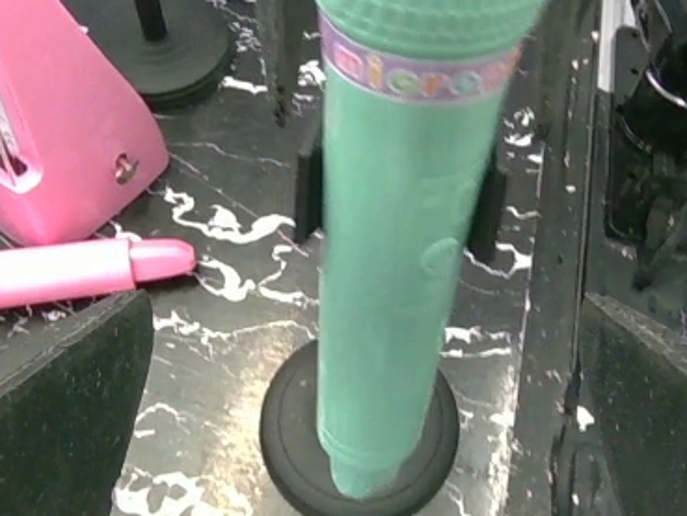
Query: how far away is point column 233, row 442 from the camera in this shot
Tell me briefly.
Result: Somewhere near 0.407 metres.
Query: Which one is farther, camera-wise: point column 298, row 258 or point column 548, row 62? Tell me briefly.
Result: I'd go with point column 298, row 258.
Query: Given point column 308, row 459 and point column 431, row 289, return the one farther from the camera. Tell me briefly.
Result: Point column 308, row 459 is farther.
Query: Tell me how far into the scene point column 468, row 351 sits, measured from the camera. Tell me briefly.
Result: 0.436 metres.
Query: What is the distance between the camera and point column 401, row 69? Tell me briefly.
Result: It's 0.116 metres away.
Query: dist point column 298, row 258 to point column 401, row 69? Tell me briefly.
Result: About 0.351 metres apart.
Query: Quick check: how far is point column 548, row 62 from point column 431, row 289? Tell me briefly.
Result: Estimated: 0.084 metres.
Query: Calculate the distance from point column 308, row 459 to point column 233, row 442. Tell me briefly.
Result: About 0.044 metres apart.
